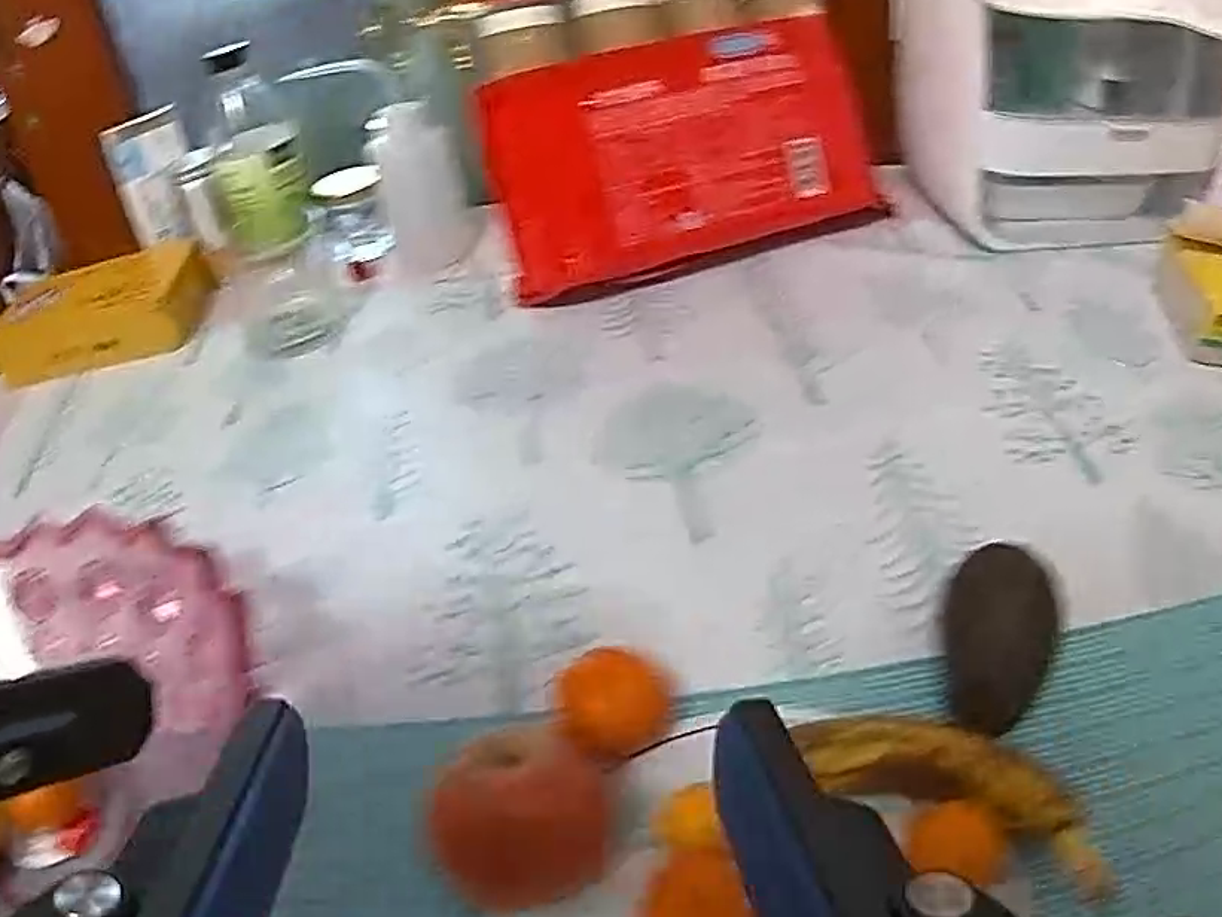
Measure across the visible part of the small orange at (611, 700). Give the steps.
Actual span ≈ 4.6 cm
Endpoints: (573, 662), (654, 743)
Apparent span = √((654 − 573)² + (743 − 662)²) = 115 px
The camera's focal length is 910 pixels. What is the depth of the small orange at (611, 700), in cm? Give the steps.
Depth = focal length × actual span ÷ apparent span = 910 × 4.6 ÷ 115 = 36.4 cm
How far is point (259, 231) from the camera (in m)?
0.677
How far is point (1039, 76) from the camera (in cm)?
49.0
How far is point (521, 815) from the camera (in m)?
0.293
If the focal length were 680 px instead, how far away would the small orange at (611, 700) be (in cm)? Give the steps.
Depth = focal length × actual span ÷ apparent span = 680 × 4.6 ÷ 115 = 27.2 cm
